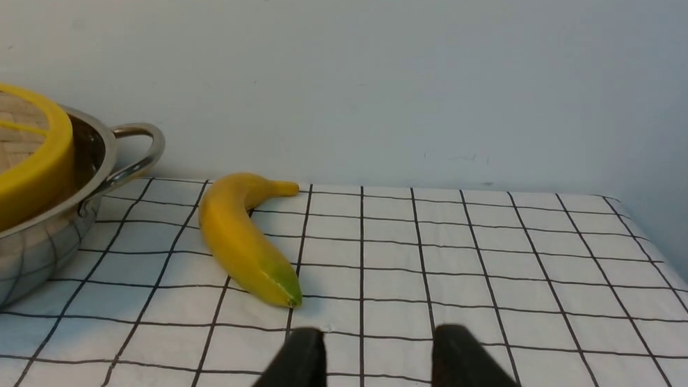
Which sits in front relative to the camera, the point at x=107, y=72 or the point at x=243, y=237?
The point at x=243, y=237 is the nearer one.

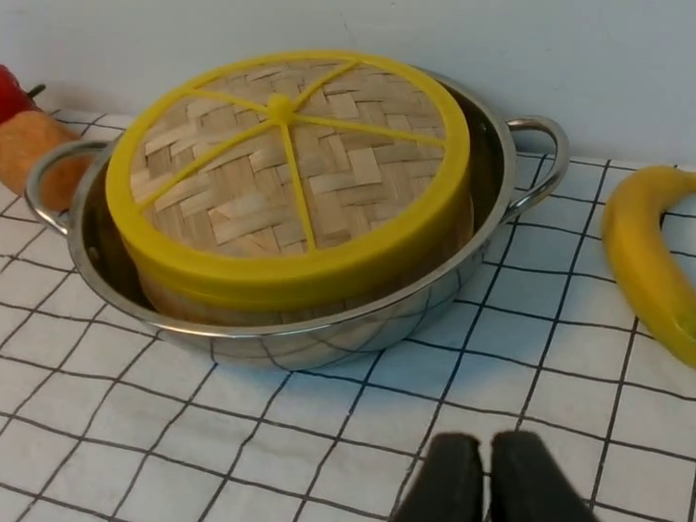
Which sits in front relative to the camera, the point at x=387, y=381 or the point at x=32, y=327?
The point at x=387, y=381 is the nearer one.

